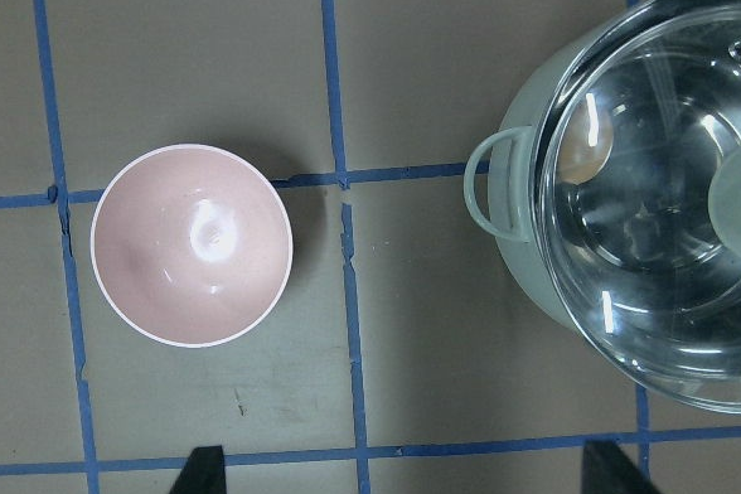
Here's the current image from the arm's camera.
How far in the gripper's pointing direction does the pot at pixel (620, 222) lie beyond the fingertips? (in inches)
11.4 inches
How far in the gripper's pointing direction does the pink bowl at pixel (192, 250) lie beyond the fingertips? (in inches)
13.0 inches
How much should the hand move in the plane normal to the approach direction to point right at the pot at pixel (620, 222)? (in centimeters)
18.7 centimeters to the right, 4.6 centimeters up
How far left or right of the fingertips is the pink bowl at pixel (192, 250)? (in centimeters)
14.9 centimeters to the left
